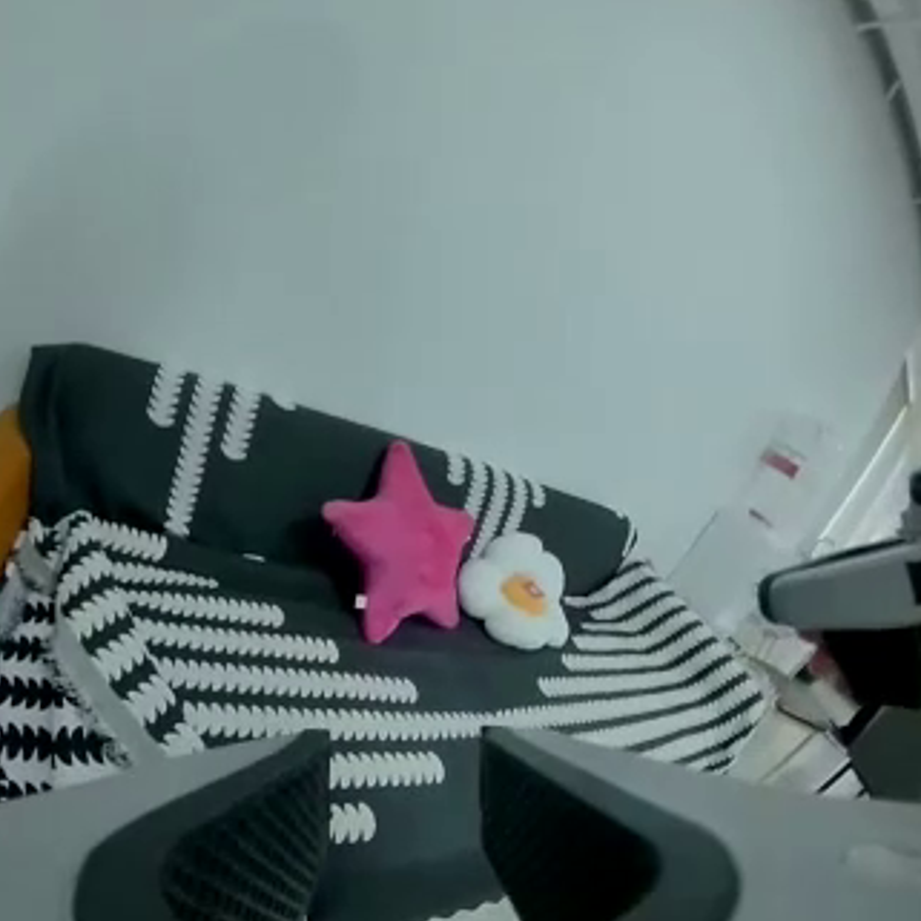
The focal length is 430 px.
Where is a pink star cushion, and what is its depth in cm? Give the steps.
Pixel: (405, 537)
Edges: (382, 475), (434, 621)
Size in the image = sqrt((434 - 382)^2 + (621 - 475)^2) = 155 px
Actual size: about 30.2 cm
Depth = focal length * actual size / size in the image = 430 * 30.2 / 155 = 83.8 cm
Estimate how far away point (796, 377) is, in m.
1.417
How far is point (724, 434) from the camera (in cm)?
137.8
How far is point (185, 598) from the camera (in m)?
0.630
